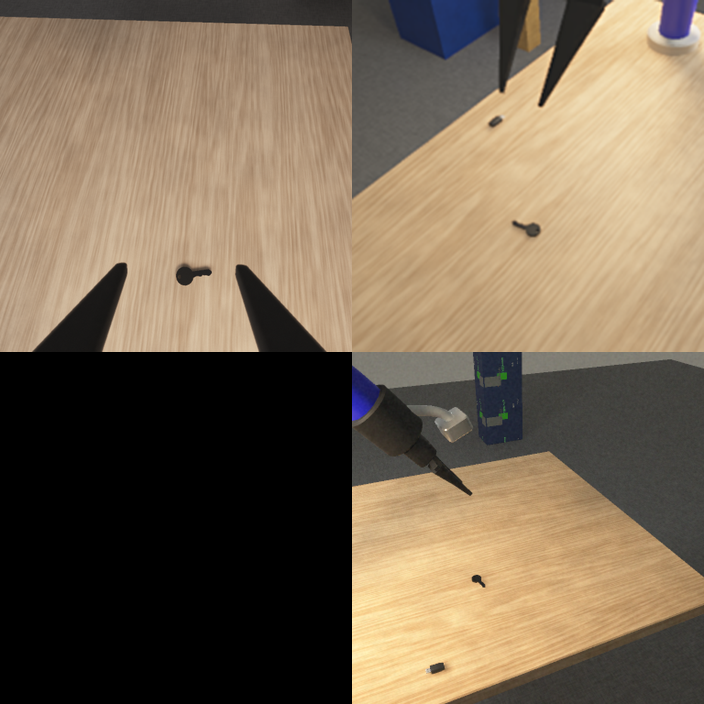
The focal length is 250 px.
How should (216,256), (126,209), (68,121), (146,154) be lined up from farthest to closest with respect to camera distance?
(68,121), (146,154), (126,209), (216,256)

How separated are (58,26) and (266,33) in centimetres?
36.1

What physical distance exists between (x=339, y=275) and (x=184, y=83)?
314mm

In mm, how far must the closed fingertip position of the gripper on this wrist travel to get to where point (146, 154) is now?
259

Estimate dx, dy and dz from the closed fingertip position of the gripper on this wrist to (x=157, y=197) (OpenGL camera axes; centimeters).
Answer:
(-2.5, 0.7, -22.2)

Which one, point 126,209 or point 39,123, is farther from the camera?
point 39,123

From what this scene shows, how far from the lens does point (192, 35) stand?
42.4 centimetres

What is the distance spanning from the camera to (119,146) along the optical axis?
1.135 ft

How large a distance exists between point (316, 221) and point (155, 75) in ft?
0.991

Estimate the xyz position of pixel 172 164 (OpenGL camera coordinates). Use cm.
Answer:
(-0.4, 1.4, -33.1)

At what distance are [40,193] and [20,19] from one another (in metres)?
0.355

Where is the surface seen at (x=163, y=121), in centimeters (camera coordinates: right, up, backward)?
(-1.8, 7.7, -35.9)

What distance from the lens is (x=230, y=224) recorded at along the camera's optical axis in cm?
29.7

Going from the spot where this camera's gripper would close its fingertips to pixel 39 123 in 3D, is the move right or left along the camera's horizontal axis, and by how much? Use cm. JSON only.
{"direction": "left", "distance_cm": 20.0}

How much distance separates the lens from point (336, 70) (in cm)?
37.9

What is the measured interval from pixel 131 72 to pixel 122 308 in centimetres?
32.9

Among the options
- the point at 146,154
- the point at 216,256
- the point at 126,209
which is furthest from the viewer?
the point at 146,154

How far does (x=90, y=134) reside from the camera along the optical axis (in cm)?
35.6

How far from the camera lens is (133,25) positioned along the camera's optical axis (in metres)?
0.441

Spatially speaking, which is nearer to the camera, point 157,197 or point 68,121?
point 157,197

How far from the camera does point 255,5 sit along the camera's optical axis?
5.107 ft

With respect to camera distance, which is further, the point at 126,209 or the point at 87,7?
the point at 87,7

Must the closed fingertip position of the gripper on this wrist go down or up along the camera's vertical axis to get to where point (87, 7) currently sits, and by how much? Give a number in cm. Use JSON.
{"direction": "up", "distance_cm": 111.1}

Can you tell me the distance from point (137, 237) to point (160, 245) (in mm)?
29

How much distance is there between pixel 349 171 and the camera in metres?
0.315

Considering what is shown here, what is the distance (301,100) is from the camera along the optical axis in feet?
1.185

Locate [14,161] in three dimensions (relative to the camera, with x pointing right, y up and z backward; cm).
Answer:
(-21.9, 1.9, -34.5)
